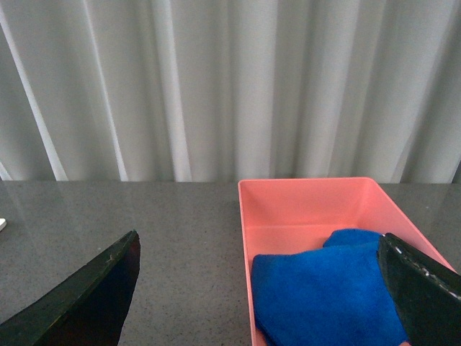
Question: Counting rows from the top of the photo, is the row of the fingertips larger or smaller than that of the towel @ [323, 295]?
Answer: smaller

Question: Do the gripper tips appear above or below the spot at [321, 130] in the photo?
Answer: below

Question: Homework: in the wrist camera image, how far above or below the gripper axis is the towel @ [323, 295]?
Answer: down: 23.7 cm

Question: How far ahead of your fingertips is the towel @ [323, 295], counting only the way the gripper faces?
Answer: approximately 15.8 cm

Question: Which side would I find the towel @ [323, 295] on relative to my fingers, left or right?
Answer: right

